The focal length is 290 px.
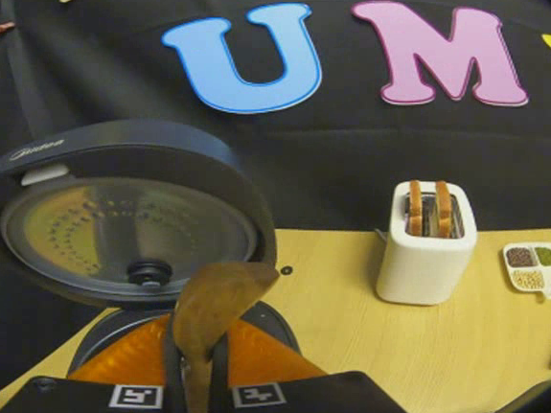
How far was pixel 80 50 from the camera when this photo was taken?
49.5cm

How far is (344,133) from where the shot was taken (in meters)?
0.613

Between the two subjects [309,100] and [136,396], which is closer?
[136,396]

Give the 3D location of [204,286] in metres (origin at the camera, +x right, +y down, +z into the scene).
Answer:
(-0.028, 0.037, 0.112)

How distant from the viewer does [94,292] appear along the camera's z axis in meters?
0.233

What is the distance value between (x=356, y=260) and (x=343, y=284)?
0.080 metres

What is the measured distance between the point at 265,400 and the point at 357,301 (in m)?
0.467

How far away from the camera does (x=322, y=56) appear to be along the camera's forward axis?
1.670ft

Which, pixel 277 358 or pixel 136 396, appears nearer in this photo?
pixel 136 396

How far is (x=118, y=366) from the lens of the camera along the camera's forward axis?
77 millimetres

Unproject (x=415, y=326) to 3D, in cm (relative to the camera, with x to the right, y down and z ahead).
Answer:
(25.8, 21.5, 39.7)

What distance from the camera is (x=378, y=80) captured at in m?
0.513

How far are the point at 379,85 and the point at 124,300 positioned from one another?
611 millimetres

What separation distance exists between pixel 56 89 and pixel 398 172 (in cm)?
87.8

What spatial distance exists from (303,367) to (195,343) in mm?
45

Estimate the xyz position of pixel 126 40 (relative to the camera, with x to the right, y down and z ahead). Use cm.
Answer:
(-31.8, -46.9, 51.6)

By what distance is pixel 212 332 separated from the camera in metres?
0.106

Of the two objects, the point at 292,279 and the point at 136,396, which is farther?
the point at 292,279

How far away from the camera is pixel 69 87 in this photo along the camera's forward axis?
53.0 centimetres

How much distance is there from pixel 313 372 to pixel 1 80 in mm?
931

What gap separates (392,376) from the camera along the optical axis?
31.9 cm

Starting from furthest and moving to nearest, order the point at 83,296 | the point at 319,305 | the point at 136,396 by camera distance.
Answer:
the point at 319,305
the point at 83,296
the point at 136,396

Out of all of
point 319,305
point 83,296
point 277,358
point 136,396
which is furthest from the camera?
point 319,305
